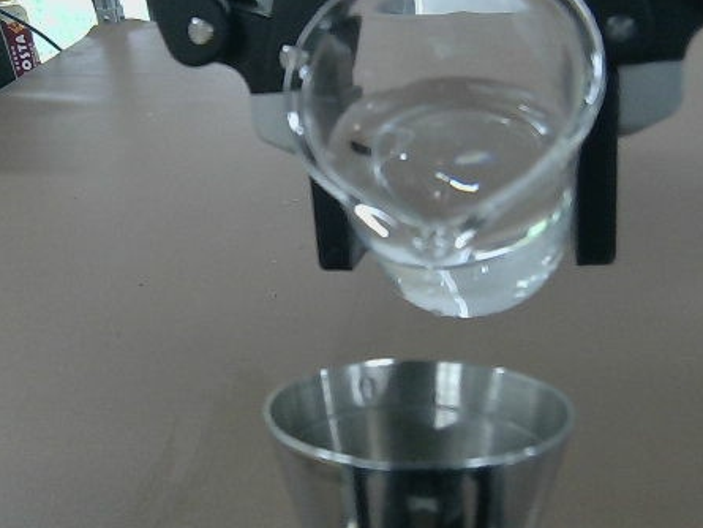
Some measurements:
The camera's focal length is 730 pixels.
**Estimate how far from the lens the steel jigger at (421, 468) is. Round it. If something is missing from the image, reply 'missing'.**
14 centimeters or so.

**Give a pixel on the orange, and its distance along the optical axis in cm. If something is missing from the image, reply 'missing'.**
missing

**Tell me by how much pixel (116, 414) is farther from the camera than pixel (593, 65). Round it.**
My estimate is 27 centimeters.

